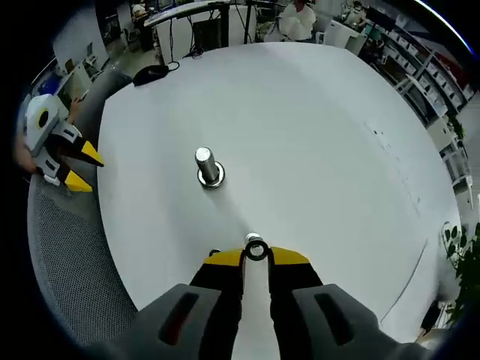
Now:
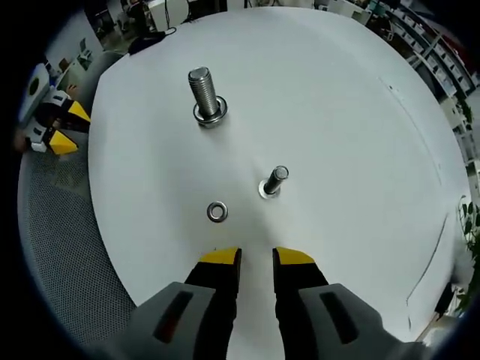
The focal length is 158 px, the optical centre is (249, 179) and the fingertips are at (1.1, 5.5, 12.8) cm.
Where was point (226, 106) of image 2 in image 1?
[224, 173]
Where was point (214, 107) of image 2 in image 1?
[214, 175]
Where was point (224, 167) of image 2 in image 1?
[222, 225]
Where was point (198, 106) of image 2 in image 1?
[201, 173]
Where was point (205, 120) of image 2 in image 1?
[207, 184]
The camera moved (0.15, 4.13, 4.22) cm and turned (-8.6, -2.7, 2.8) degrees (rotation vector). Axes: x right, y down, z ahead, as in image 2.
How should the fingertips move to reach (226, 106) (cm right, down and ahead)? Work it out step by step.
Match in image 1: (224, 173)
Lens distortion: too large to triangulate
Depth ≈ 15.1 cm
Right of the camera ≈ -2.4 cm
Down from the camera ≈ -7.6 cm
Offset = (right, down, depth) − fingertips = (-2.4, -7.6, 15.1) − (1.1, 5.5, 12.8) = (-3.5, -13.1, 2.3) cm
Between the fingers? no
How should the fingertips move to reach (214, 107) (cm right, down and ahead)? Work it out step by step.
Match in image 1: (214, 175)
Lens distortion: too large to triangulate
Depth ≈ 14.1 cm
Right of the camera ≈ -3.5 cm
Down from the camera ≈ -7.1 cm
Offset = (right, down, depth) − fingertips = (-3.5, -7.1, 14.1) − (1.1, 5.5, 12.8) = (-4.6, -12.6, 1.3) cm
Between the fingers? no
